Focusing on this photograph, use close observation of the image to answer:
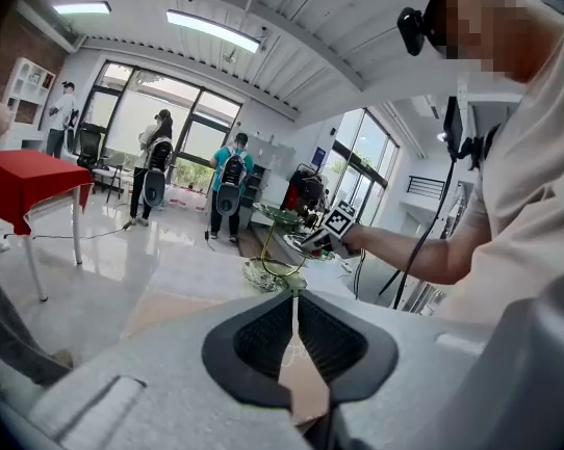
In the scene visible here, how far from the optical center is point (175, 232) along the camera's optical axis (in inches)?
84.51

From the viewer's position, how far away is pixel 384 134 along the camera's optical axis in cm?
462.9

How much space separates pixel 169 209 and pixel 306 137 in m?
3.40

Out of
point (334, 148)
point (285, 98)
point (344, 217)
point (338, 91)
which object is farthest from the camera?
point (334, 148)

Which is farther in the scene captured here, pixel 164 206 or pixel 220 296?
pixel 164 206

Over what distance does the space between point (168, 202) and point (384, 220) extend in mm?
6793

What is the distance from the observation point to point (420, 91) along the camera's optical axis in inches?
36.29

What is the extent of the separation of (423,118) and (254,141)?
5.64 m

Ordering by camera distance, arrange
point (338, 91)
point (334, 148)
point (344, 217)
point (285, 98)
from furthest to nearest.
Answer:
point (334, 148)
point (285, 98)
point (338, 91)
point (344, 217)

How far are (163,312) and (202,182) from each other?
3463mm

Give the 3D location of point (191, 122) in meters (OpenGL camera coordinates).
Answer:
(-1.949, 2.128, -2.735)

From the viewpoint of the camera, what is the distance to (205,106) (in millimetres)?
2712

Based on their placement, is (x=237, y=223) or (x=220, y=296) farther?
(x=237, y=223)

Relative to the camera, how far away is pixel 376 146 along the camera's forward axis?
462.7 cm

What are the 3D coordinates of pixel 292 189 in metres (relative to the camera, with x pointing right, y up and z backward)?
(0.232, 0.774, -3.375)

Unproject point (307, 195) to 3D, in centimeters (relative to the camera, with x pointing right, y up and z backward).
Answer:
(53.8, 62.2, -328.0)

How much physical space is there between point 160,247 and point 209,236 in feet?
2.78

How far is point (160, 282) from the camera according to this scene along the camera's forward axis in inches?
14.83

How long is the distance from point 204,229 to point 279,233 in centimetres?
142.8

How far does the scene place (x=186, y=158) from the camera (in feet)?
9.73

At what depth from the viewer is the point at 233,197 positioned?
219.2 centimetres

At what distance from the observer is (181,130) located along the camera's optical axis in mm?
2680

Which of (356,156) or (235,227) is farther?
(356,156)
